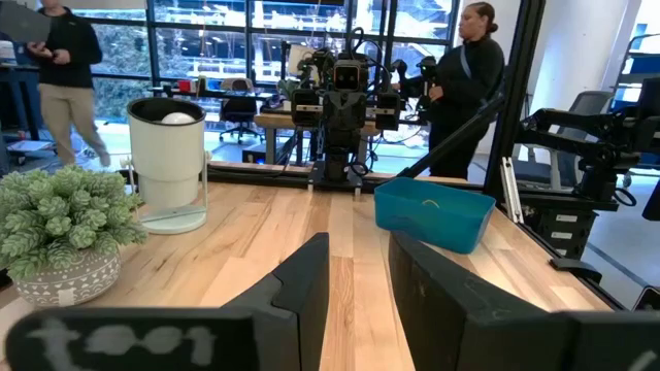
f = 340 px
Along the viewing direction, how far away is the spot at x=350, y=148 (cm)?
Approximately 75.3 centimeters.

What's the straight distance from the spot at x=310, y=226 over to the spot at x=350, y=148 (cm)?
Approximately 24.2 centimeters.

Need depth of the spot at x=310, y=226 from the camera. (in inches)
Approximately 23.0 inches.

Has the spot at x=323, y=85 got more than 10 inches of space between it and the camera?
Yes.

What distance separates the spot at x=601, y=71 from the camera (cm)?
Approximately 306.4 centimeters.

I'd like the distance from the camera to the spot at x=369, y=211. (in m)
Approximately 0.664 meters.

